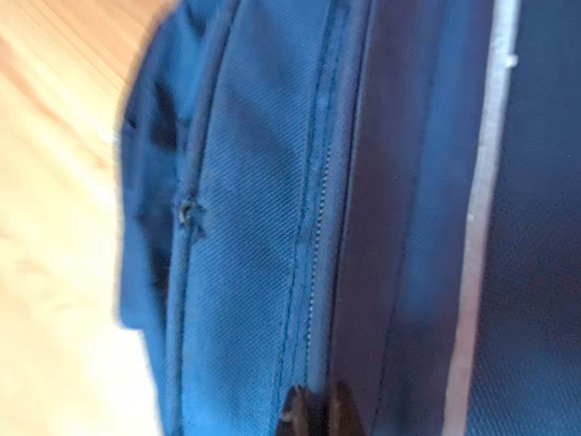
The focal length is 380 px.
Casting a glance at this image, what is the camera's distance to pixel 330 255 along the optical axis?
9.8 centimetres

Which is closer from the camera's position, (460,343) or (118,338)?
(460,343)

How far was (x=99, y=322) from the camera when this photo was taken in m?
0.26

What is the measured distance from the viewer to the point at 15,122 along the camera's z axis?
274 mm

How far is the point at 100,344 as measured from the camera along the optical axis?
0.837 feet

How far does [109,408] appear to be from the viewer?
0.828 feet

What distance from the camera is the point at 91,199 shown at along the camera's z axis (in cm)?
26.0

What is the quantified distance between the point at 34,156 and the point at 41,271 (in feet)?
0.24

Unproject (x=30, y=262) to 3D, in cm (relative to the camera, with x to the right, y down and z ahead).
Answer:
(-17.1, 2.6, 26.7)

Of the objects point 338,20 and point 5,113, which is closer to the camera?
point 338,20

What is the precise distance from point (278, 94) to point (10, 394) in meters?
0.27

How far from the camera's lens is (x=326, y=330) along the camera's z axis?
0.10m

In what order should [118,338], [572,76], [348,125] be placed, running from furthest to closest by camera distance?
[118,338], [572,76], [348,125]

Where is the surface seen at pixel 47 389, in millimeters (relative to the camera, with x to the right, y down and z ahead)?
(-153, 101, 261)

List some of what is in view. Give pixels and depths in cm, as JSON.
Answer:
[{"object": "student bag", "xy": [579, 127], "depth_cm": 11.9}]

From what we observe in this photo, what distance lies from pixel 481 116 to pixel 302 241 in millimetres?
71

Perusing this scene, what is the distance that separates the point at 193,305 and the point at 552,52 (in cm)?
14.1

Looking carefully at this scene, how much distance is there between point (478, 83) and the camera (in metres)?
0.12
